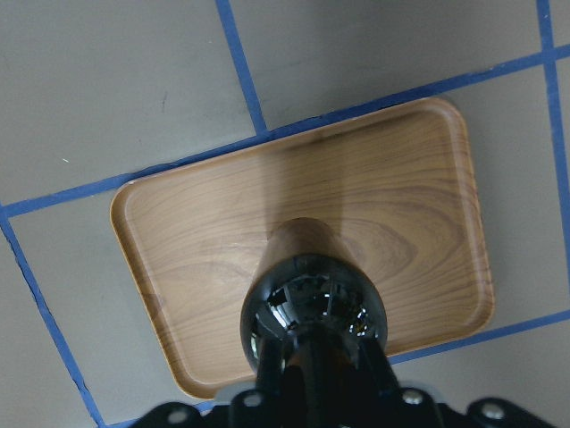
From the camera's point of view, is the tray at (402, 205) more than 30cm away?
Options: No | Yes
Yes
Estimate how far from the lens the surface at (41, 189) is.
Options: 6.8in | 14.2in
14.2in
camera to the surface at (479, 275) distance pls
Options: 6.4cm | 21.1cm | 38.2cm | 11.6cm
38.2cm
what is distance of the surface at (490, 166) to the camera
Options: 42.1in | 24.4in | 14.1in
14.1in
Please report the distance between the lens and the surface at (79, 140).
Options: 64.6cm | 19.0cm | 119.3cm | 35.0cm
35.0cm
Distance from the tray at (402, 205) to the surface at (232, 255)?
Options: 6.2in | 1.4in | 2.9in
6.2in
